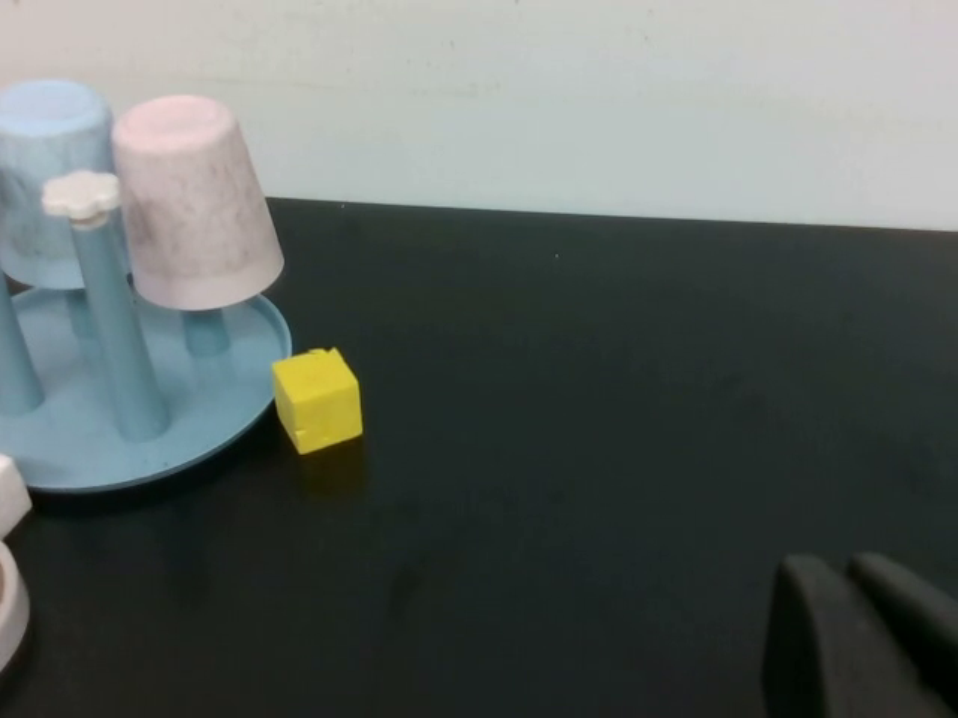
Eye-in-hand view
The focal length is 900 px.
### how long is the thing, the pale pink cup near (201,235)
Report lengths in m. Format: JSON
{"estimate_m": 0.088}

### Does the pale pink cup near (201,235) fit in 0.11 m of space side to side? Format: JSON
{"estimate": true}

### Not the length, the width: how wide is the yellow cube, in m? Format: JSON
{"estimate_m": 0.037}

